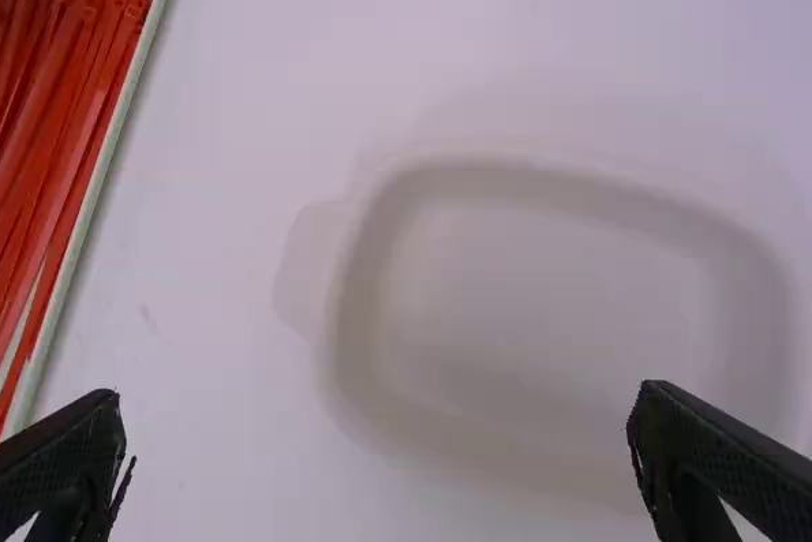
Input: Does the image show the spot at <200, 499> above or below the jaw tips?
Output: The spot at <200, 499> appears below the jaw tips in the image.
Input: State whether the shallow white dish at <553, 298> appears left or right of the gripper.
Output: I'm going with right.
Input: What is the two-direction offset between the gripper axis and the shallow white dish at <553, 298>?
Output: Move 0.083 meters to the right and 0.073 meters down.
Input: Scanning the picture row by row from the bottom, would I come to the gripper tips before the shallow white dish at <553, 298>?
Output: Yes.
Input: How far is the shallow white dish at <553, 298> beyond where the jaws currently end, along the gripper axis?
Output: 0.145 meters along the approach axis.
